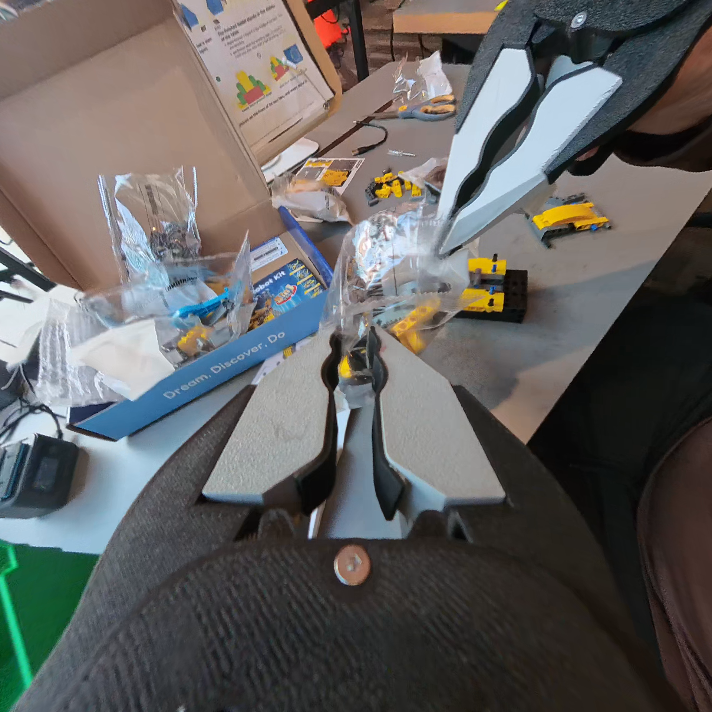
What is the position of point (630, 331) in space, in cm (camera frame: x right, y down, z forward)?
(35.2, -3.1, 38.3)

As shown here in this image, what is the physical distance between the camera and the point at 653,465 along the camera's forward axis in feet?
1.023

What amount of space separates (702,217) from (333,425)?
1517 millimetres

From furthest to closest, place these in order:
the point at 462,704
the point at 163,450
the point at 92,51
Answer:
the point at 92,51 → the point at 163,450 → the point at 462,704

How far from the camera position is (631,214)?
372 millimetres

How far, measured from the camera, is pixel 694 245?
1.081m

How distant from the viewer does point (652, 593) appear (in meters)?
0.265

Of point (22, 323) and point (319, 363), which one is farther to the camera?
point (22, 323)

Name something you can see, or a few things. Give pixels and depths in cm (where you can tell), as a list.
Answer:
- open blue kit box (216, 369): 34.1 cm
- grey table (577, 277): 34.3 cm
- cardboard box (96, 135): 39.1 cm
- clear plastic bag (389, 277)

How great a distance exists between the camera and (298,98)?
531mm

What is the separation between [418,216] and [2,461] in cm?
46.2

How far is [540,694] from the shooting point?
0.038 meters

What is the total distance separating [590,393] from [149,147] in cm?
66.1

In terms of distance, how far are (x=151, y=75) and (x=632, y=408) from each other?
2.366ft

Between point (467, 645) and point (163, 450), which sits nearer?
point (467, 645)

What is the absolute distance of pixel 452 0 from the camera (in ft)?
2.252

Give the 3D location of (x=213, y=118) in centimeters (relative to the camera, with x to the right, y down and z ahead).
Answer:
(-19.8, -33.0, 41.4)

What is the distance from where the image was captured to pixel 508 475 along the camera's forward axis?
0.068 m
